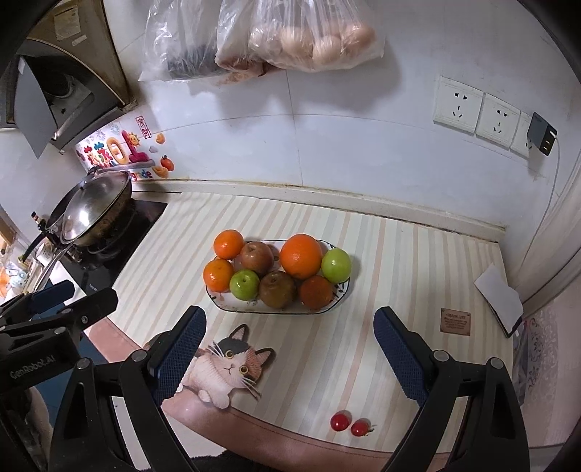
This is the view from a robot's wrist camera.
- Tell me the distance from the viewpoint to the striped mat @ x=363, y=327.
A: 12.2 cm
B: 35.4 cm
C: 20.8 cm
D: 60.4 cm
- B
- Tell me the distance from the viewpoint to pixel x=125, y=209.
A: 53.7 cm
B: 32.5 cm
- A
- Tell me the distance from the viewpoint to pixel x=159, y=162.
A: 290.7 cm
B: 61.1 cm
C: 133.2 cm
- B
